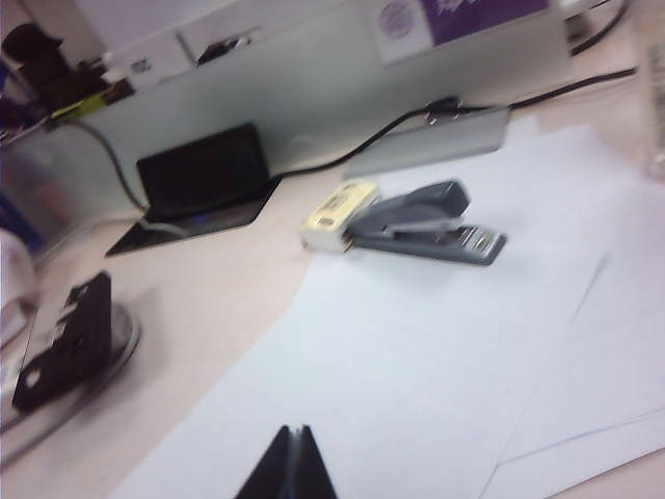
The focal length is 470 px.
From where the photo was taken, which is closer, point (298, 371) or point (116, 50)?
point (298, 371)

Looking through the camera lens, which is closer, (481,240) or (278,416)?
(278,416)

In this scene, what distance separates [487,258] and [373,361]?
0.366 feet

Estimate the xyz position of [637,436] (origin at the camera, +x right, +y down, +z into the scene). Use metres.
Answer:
(0.133, 0.084, 0.211)

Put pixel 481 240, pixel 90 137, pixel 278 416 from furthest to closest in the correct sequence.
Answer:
pixel 90 137, pixel 481 240, pixel 278 416

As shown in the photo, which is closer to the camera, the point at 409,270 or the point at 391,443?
the point at 391,443

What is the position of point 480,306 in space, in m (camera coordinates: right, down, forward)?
(0.094, 0.038, 0.312)

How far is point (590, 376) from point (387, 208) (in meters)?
0.19

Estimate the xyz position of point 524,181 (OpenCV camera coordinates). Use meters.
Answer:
(0.160, -0.057, 0.408)

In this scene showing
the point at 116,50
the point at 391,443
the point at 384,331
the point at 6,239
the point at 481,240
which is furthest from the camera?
the point at 116,50

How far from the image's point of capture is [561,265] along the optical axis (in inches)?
12.28

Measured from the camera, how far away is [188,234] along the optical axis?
0.63m

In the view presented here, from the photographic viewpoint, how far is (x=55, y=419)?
40.8 centimetres

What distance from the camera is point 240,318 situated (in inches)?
16.42

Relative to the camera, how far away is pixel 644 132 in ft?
1.09

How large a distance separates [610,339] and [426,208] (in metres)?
0.15

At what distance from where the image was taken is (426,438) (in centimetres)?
25.2

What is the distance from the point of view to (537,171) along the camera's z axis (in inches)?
16.18

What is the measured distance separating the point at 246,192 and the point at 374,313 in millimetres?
371

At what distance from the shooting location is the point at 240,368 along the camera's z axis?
362 mm

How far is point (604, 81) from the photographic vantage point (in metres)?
0.49

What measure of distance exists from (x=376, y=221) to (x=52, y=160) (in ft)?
2.16

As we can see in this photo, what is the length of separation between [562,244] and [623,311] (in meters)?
0.07
